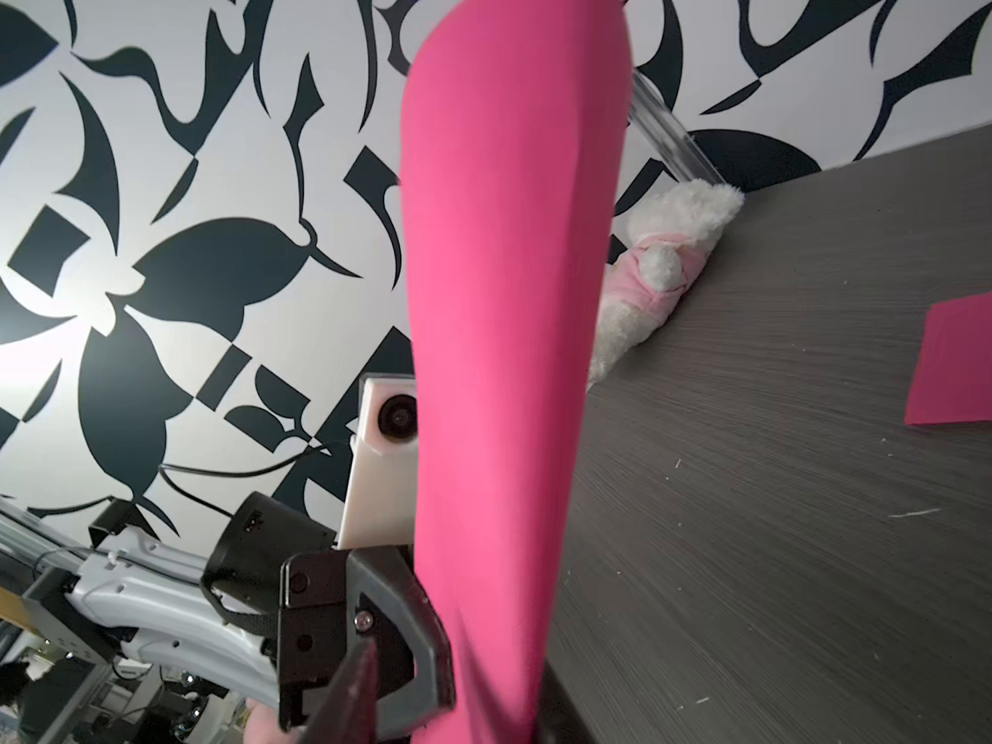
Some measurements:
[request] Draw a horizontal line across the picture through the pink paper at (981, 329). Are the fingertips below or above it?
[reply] below
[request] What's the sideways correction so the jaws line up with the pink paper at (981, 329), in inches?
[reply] right by 13.8 inches
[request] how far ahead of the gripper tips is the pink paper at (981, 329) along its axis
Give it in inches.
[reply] about 9.0 inches
